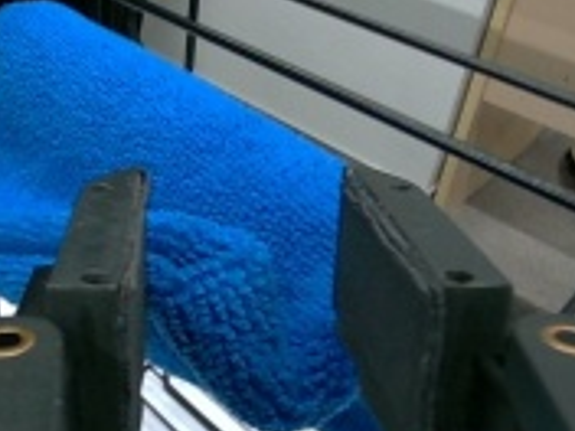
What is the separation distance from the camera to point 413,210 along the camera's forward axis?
0.099 m

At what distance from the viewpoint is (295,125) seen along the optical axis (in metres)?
1.760

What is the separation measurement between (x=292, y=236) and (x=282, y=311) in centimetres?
1.8

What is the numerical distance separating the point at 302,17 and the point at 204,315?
5.058ft

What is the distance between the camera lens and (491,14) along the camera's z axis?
4.528ft

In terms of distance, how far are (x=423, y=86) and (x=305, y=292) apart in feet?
4.614

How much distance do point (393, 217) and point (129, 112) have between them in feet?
0.323

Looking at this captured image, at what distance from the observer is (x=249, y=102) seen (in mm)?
1827

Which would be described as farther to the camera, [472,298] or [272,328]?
[272,328]

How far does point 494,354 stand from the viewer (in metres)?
0.083

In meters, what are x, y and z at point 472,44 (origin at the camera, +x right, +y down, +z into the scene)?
(0.345, -0.329, 1.404)

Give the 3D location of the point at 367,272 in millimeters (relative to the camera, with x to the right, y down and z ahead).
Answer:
(10, 8, 99)

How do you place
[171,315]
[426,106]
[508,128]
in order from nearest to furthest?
[171,315]
[426,106]
[508,128]

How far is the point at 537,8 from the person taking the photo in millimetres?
1352

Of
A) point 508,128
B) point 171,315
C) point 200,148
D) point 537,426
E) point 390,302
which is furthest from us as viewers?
point 508,128

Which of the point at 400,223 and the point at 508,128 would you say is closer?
the point at 400,223

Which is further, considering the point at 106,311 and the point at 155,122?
the point at 155,122

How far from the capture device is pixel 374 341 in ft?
0.318

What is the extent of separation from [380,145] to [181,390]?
1.255 meters

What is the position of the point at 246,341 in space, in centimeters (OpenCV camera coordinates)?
(-0.9, 2.6, 14.9)

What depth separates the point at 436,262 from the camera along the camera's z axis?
85 millimetres

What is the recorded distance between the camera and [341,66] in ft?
5.264

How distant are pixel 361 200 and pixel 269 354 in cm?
5.4
